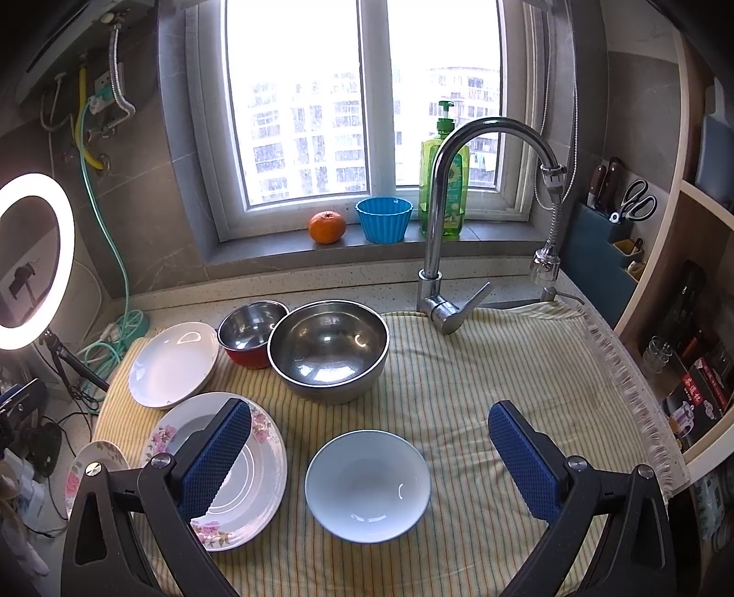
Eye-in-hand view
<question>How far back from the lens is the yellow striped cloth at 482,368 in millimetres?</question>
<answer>374 millimetres.</answer>
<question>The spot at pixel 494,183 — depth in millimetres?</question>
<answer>651 millimetres.</answer>
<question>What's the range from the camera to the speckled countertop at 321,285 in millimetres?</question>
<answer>579 millimetres.</answer>
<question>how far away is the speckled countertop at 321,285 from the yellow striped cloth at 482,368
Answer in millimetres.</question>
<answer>357 millimetres.</answer>
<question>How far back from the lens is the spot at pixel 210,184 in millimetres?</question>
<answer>518 millimetres.</answer>
